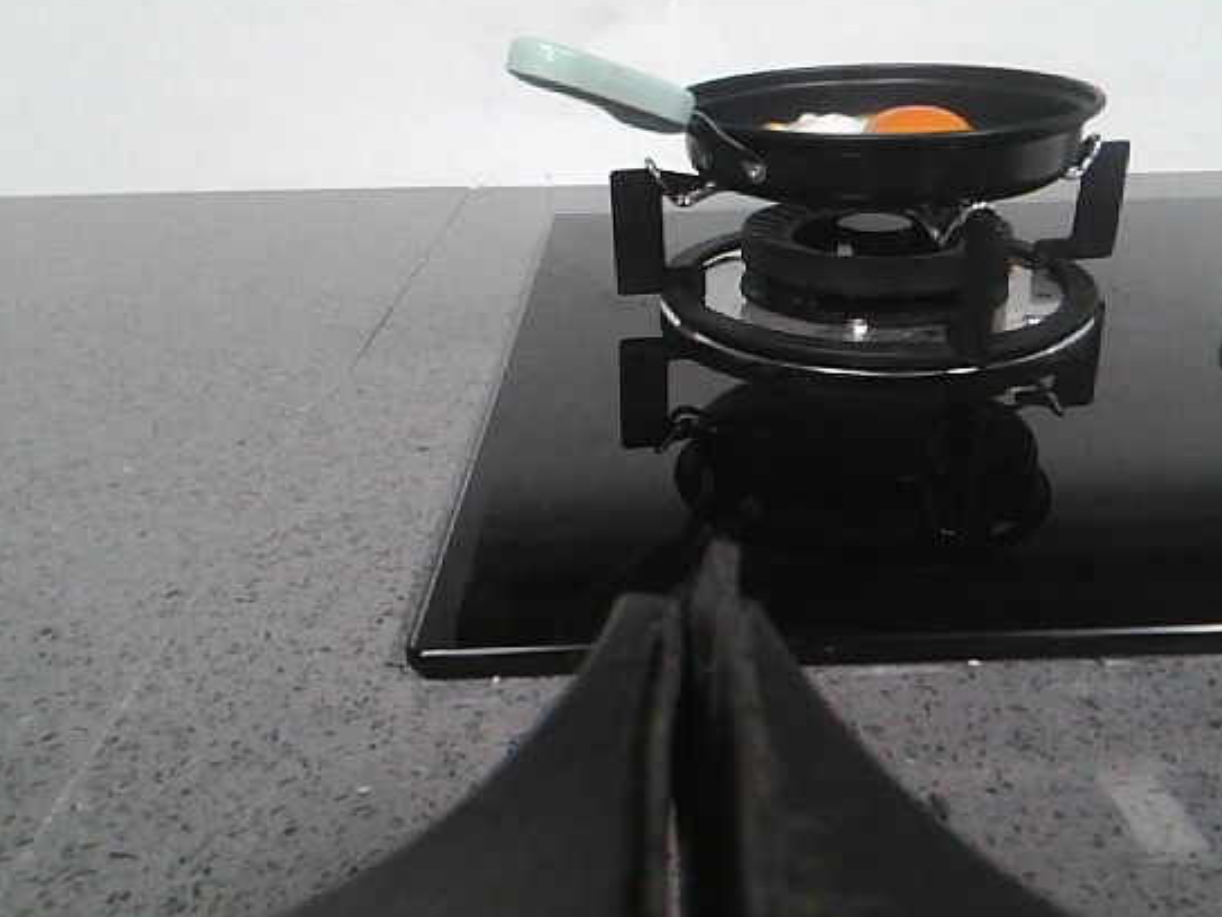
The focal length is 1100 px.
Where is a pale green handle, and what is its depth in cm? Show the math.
Position in the image: (598, 82)
Edge pixels: (507, 53), (689, 117)
Apparent size = sqrt((689 - 507)**2 + (117 - 53)**2) = 193 px
Physical size ~ 6.4 cm
Depth = focal length * physical size / apparent size = 1100 * 6.4 / 193 = 36.5 cm
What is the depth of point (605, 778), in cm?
8.0
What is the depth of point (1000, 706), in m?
0.24
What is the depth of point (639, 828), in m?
0.07
